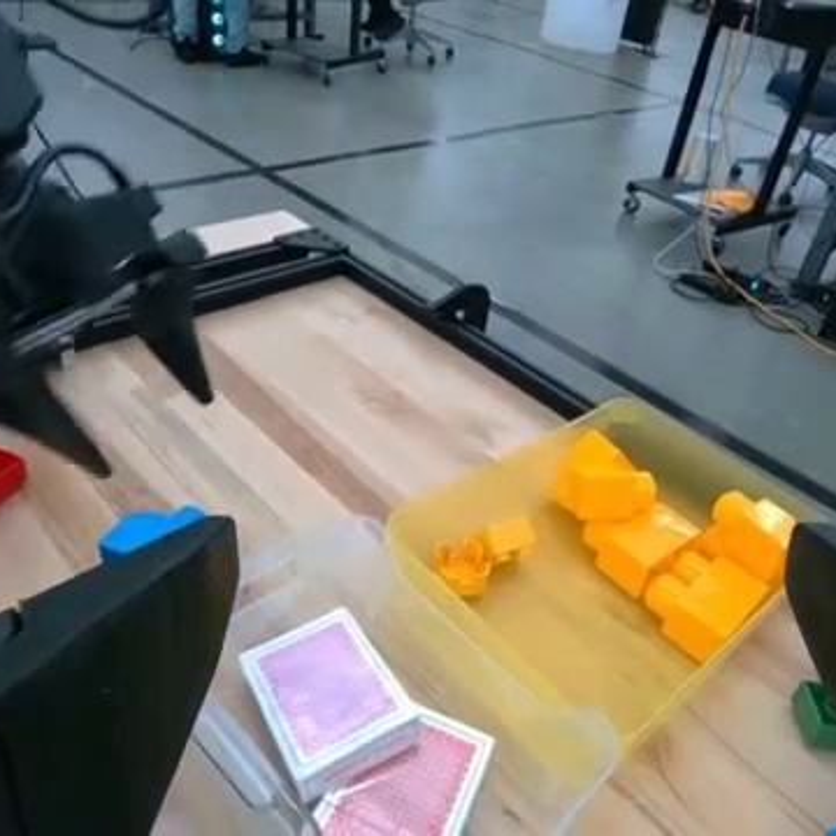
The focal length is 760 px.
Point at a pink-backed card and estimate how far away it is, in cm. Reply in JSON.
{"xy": [340, 711], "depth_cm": 37.9}
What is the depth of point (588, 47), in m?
5.783
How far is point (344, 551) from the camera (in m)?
0.518
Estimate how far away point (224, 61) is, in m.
4.813
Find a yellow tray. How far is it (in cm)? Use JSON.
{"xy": [563, 628], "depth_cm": 48.9}
